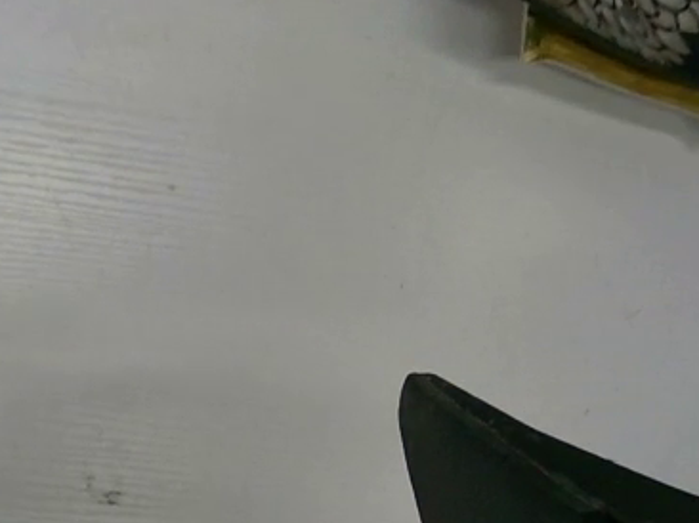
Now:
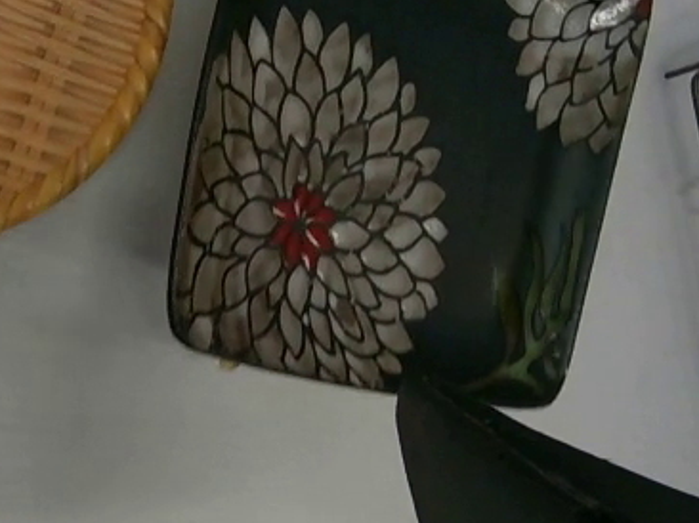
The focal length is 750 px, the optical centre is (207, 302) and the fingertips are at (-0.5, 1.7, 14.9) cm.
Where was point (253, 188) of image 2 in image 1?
out of view
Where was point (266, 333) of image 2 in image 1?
[570, 6]
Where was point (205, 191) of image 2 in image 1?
out of view
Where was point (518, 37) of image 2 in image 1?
out of view
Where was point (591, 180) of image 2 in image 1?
out of view
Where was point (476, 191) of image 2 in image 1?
out of view
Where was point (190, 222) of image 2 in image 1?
out of view
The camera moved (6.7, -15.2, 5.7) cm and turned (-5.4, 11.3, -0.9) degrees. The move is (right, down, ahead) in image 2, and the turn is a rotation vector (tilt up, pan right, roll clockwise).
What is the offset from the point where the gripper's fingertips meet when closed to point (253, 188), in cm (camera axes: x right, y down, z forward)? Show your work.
In image 1: out of view, so can't triangulate
Depth by eye ≈ 24.3 cm
Right of the camera = (x - centre x) * depth / focal length = (253 - 207) * 24.3 / 750 = 1.5 cm
Down from the camera = (y - centre y) * depth / focal length = (188 - 302) * 24.3 / 750 = -3.7 cm
From the fingertips = (right, down, depth) - fingertips = (1.5, -3.7, 24.3) - (-0.5, 1.7, 14.9) = (2.0, -5.4, 9.4) cm
Would closing now pinch that exact spot? no
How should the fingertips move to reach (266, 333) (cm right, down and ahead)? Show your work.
In image 1: (570, 6)
Lens distortion: small
Without the rotation = (570, 6) rotated by (5.4, -11.3, 0.9) degrees = (417, -49)
Shift in y = -49 - 333 = -382 px
Pixels from centre = -49 - 302 = -351 px
Depth = (focal length * move down - pixels from centre * move ahead) / shift = (750 * (-15.2) - (-351) * 5.7) / (-382) = (-11400 - (-2000.7)) / (-382) = -9399.3 / (-382) = 24.6 cm
Right of the camera = (x - centre x) * depth / focal length = (266 - 207) * 24.6 / 750 = 1.9 cm
Down from the camera = (y - centre y) * depth / focal length = (333 - 302) * 24.6 / 750 = 1.0 cm
From the fingertips = (right, down, depth) - fingertips = (1.9, 1.0, 24.6) - (-0.5, 1.7, 14.9) = (2.4, -0.7, 9.7) cm
Would closing now pinch that exact spot? no
